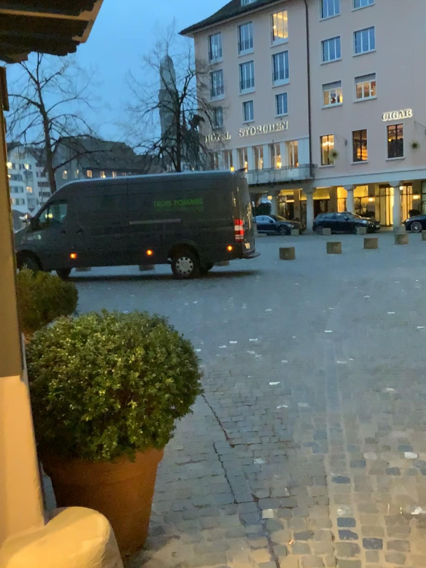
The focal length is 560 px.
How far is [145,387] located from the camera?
7.27ft

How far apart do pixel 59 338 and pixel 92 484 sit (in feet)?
1.98

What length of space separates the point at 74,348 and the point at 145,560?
925mm

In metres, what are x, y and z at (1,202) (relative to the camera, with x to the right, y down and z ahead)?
(-0.67, -0.26, 1.75)

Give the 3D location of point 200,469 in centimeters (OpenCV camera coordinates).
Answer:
(-7, 106, 324)

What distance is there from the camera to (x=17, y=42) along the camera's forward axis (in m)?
4.34

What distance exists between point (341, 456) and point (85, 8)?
347 cm

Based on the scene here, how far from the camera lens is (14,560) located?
1.73 m

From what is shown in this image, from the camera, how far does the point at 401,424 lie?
3675mm

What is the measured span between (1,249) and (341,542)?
1.84 meters

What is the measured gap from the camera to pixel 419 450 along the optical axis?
3264mm

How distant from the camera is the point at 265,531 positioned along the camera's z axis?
253cm

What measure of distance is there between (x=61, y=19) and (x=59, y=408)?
10.6 ft

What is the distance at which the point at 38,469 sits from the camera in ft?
6.50

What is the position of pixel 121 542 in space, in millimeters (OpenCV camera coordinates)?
(-382, 1082, 2389)

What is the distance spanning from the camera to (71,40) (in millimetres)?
4396

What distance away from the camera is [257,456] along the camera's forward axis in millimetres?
3369

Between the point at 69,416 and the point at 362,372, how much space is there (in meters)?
3.32
